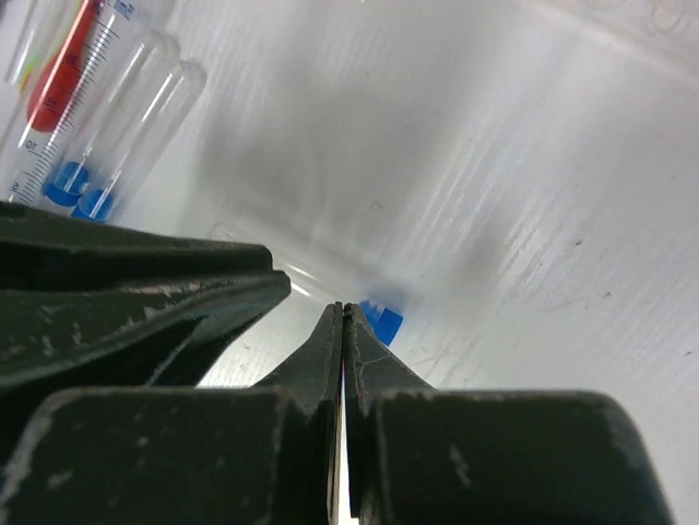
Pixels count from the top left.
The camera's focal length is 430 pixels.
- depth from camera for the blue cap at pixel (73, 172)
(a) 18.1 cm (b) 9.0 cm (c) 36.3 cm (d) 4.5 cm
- a
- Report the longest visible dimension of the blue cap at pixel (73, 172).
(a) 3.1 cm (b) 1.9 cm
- b
